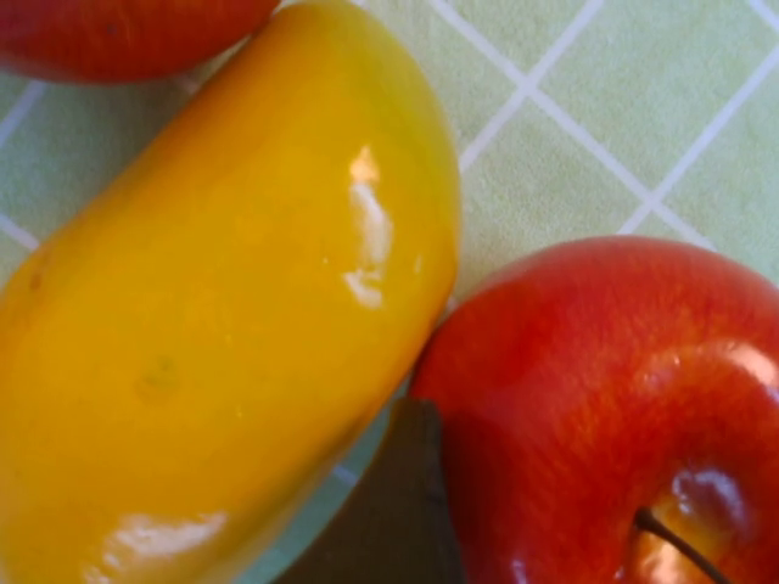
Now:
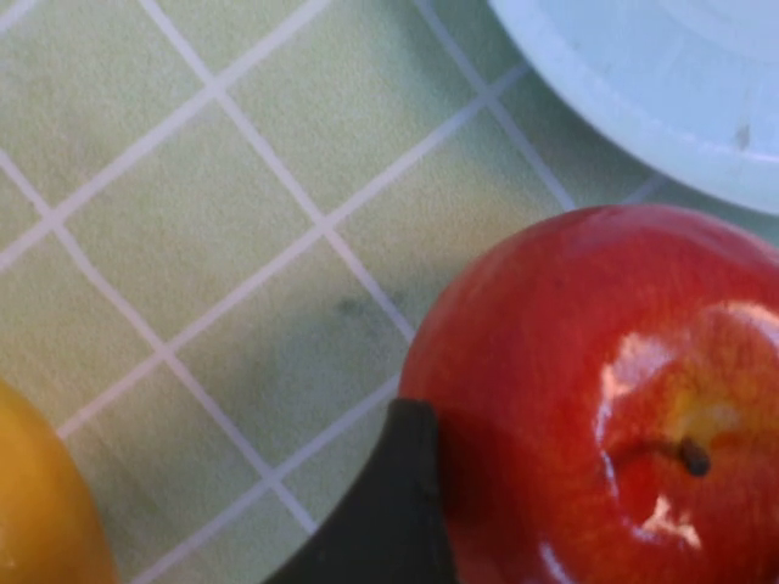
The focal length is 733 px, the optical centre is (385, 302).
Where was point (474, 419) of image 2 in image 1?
moved
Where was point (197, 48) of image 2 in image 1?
out of view
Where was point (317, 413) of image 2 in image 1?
out of view
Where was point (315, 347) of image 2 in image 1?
out of view
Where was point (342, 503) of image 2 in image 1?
on the gripper
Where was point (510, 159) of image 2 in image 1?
out of view
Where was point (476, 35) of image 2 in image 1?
out of view
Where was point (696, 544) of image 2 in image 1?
out of view
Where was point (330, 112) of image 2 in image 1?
out of view
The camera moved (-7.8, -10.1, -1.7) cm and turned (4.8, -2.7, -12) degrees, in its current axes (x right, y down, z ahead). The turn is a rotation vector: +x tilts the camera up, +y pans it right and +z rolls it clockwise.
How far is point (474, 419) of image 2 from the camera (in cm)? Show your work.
Match in image 1: it moved, so can't triangulate
Estimated depth ≈ 10.0 cm
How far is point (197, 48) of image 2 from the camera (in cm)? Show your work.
Match in image 1: out of view, so can't triangulate
Estimated depth ≈ 16.4 cm
